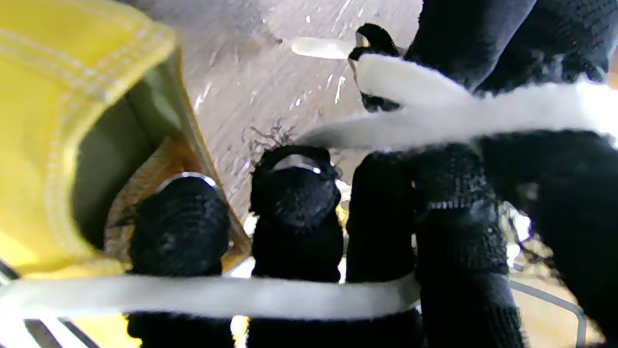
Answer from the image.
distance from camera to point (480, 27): 10.6 cm
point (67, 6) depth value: 7.6 cm
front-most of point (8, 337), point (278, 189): point (278, 189)
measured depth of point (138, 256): 9.6 cm
